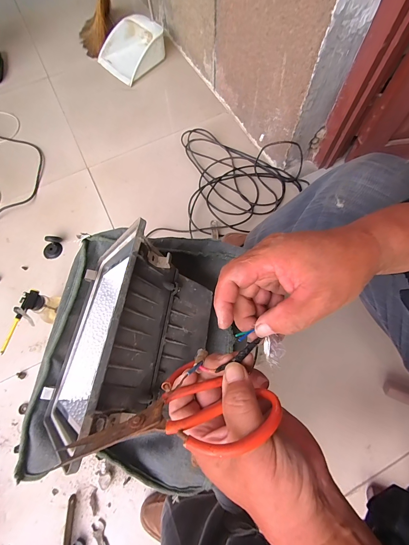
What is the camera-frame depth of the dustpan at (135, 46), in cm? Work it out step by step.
Edge pixels: (154, 21), (114, 76)
Actual size parallel to the image plane ≈ 29.8 cm
Size in pixels = √((154 - 114)² + (76 - 21)²) = 68 px
Focal length ≈ 260 px
Depth = focal length × actual size / size in pixels = 260 × 29.8 / 68 = 113.9 cm
